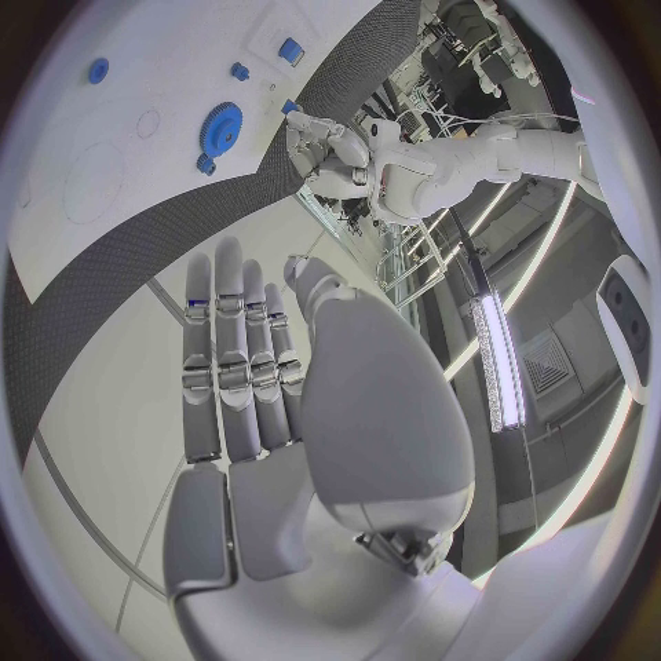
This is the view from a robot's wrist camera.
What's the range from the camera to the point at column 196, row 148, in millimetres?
About 148 millimetres from the camera.
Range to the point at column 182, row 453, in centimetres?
Close to 73.9 centimetres.
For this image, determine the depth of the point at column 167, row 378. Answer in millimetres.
It's 816 millimetres away.
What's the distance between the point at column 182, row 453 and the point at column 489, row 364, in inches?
It comes to 54.5 inches.
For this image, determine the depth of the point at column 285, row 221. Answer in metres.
That's 1.251 metres.
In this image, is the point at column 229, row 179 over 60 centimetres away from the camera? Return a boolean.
false
